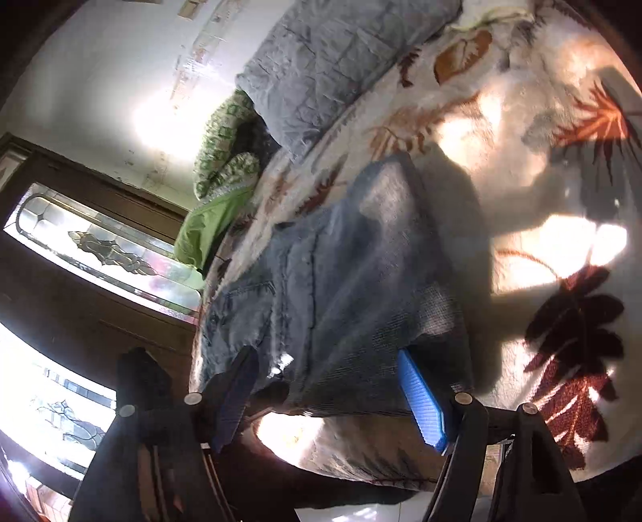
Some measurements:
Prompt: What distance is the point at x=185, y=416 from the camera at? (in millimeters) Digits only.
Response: 64

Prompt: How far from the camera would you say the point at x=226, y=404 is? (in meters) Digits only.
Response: 0.075

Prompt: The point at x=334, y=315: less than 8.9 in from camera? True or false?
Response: True.

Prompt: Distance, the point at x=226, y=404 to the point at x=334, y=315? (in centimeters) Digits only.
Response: 10.5

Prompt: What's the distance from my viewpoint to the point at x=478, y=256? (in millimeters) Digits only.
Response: 122

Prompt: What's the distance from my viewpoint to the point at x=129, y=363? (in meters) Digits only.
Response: 0.153

